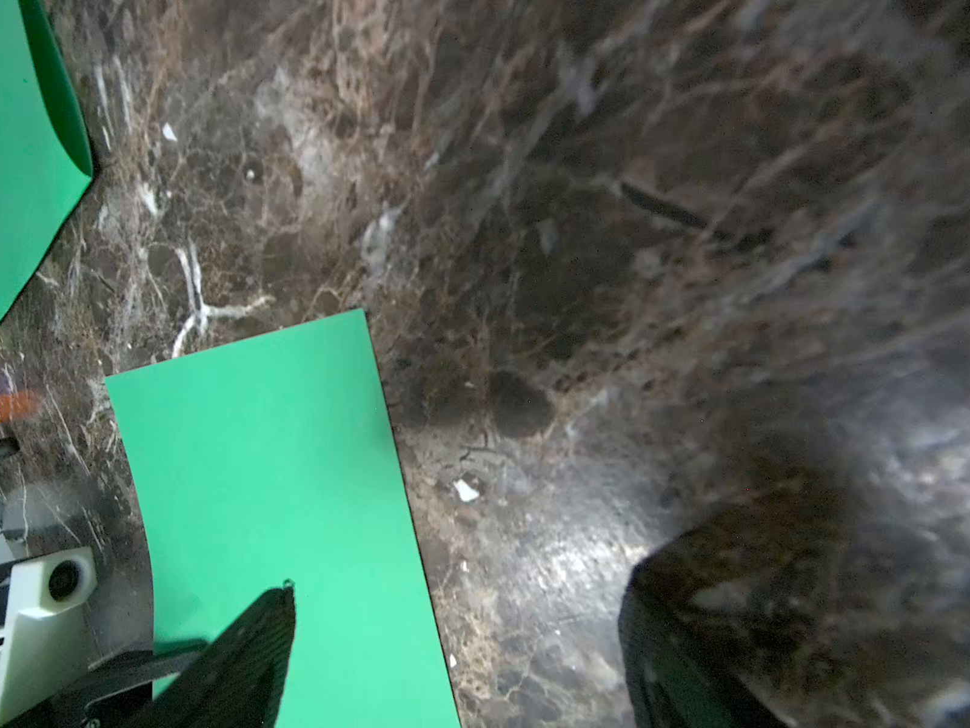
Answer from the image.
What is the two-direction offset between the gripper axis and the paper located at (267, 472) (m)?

left by 0.077 and down by 0.021

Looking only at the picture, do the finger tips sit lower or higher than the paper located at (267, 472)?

lower

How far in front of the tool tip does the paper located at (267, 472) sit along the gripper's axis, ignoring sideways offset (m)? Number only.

0.069

